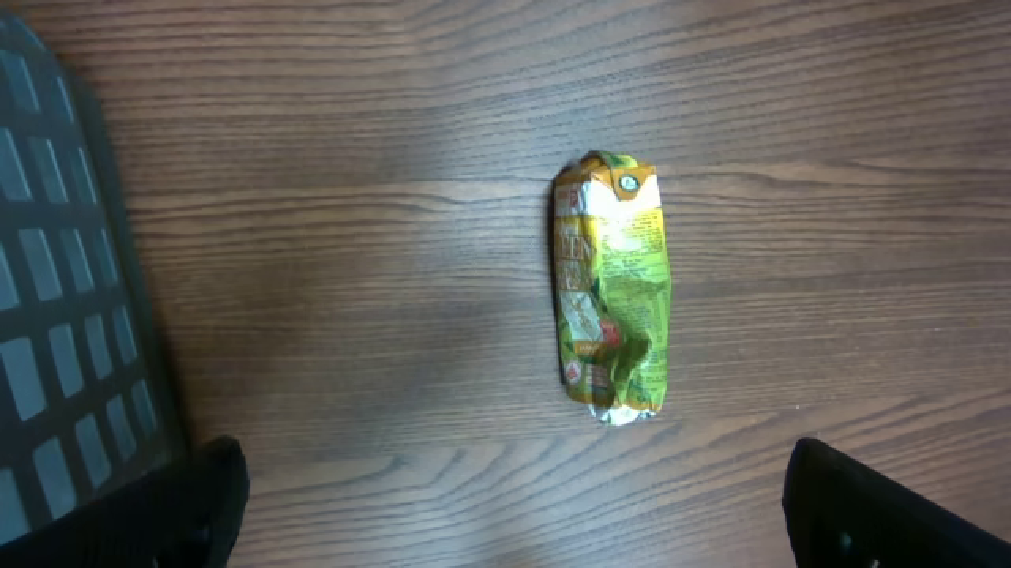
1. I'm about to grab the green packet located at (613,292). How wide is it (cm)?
6.7
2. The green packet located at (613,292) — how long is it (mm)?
144
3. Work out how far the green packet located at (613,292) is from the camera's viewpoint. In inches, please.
10.2
